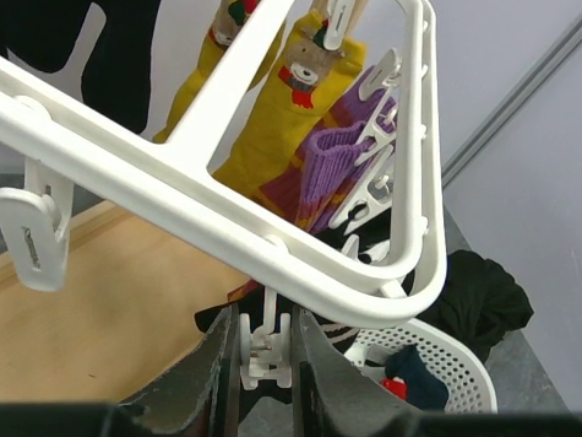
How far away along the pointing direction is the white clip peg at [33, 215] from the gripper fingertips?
1.8 cm.
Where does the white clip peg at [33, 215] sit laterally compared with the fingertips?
Left: 6.8 cm.
